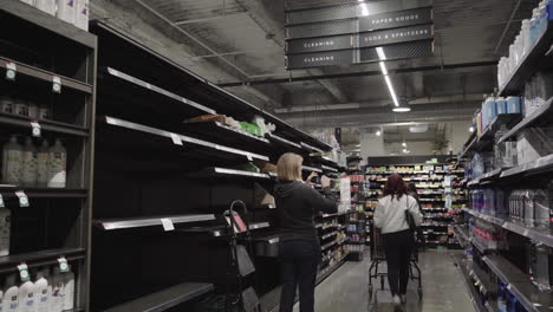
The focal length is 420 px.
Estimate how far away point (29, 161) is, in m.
2.234
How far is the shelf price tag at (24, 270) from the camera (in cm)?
200.8
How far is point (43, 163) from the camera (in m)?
2.295
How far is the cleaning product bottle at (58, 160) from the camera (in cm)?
231.6
